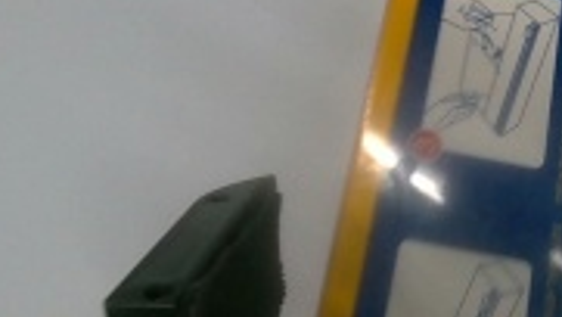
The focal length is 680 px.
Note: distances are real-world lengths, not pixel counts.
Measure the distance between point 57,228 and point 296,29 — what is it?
8.1 cm

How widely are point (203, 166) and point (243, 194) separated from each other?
0.278ft

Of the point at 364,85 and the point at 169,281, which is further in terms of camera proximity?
the point at 364,85

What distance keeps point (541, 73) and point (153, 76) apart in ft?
0.352

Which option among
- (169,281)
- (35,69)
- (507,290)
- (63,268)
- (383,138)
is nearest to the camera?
(169,281)

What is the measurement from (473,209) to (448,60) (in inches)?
1.34

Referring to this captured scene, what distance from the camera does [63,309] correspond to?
6.68 inches

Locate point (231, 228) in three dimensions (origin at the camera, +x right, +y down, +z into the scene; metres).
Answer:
(-0.006, 0.009, 0.088)

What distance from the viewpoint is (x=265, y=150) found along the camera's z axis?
180 millimetres

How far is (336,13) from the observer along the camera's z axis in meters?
0.194

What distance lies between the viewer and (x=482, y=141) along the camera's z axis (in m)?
0.115

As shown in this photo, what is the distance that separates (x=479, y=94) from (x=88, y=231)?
10.4cm

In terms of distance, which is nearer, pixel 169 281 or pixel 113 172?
pixel 169 281

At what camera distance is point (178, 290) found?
7.4 centimetres

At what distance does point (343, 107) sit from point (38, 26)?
8.6cm

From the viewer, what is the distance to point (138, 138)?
185 millimetres

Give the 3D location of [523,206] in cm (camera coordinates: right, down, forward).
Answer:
(4.0, 0.8, 10.7)

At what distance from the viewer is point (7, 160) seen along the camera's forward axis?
18.7 centimetres

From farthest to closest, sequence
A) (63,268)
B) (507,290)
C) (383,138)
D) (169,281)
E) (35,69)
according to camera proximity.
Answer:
1. (35,69)
2. (63,268)
3. (383,138)
4. (507,290)
5. (169,281)

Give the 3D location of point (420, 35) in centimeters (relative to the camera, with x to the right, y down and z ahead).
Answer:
(2.8, -2.5, 13.4)

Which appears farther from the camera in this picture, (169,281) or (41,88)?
(41,88)

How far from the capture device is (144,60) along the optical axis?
0.194 m

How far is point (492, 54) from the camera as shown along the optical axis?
12.7cm
